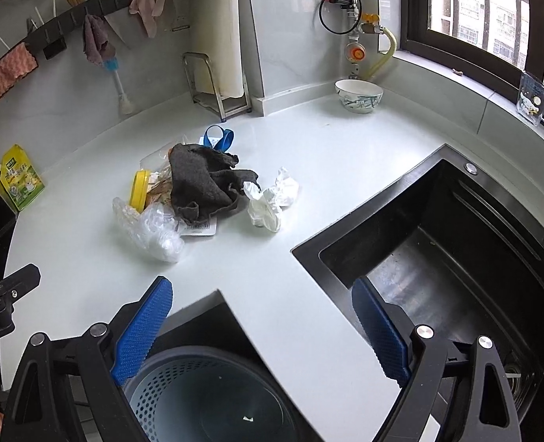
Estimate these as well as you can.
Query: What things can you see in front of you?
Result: Counter, sink, round tub, dark cloth, crumpled white items, bowl, hanging cloths, window
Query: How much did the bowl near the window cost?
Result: I can't tell the bowl's price from what I see.
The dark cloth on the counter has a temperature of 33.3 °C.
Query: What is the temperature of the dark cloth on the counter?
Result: The dark cloth's temperature is 33.3 °C.
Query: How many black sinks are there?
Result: There is one black sink.
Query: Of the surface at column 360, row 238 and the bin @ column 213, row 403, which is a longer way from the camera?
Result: The bin @ column 213, row 403
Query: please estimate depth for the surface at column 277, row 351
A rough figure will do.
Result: 21 centimeters
